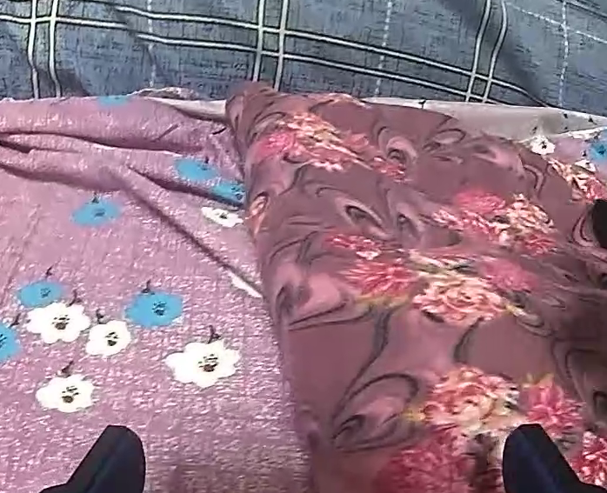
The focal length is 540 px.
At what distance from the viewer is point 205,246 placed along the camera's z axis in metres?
0.237

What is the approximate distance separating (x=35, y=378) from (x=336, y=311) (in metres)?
0.105

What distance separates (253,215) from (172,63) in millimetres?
143

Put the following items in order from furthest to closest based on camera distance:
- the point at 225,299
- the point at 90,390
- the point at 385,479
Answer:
1. the point at 225,299
2. the point at 90,390
3. the point at 385,479

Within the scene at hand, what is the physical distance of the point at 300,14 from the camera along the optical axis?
1.041 ft

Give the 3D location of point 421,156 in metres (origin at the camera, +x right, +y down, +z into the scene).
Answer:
(0.062, -0.048, 0.277)

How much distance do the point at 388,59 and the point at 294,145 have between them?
0.448 feet

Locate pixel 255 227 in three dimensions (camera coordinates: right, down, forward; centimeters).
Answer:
(-2.0, -0.8, 22.0)

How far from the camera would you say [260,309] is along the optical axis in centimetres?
21.0

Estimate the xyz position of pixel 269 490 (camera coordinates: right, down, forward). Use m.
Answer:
(-0.011, 0.072, 0.147)

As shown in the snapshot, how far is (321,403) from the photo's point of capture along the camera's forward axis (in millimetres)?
144

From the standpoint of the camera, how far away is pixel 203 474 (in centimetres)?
14.7

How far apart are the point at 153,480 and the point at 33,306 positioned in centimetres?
9.1

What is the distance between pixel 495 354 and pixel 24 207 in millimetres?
225

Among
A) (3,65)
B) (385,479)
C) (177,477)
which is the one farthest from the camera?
(3,65)

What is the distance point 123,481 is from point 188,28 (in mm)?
279

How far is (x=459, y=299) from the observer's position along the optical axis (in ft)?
0.538

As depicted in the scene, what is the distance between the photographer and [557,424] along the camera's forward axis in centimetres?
13.2

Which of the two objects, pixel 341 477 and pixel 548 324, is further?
pixel 548 324

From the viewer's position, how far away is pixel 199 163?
10.96 inches

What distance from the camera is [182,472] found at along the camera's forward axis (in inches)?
5.76

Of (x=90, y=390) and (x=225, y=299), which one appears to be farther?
(x=225, y=299)

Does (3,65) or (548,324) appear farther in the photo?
(3,65)
